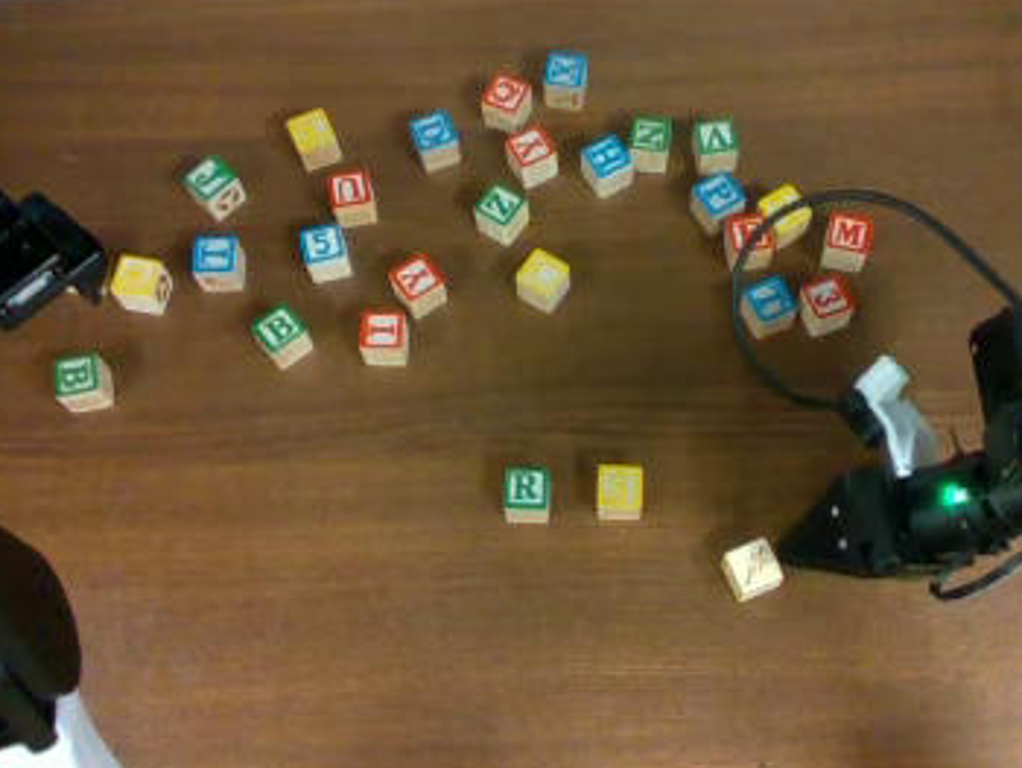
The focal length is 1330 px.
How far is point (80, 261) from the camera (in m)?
0.740
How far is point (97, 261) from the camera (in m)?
0.742
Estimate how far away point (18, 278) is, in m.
0.711
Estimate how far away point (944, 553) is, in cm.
80.9
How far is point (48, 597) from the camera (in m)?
0.545
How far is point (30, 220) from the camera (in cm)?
72.7
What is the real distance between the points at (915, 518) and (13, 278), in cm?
53.1
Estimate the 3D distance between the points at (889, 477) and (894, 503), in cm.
1.6
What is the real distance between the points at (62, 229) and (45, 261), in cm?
4.0
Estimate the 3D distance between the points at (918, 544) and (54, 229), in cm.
53.6
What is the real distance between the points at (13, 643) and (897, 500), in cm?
50.6
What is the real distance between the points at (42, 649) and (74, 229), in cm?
30.8
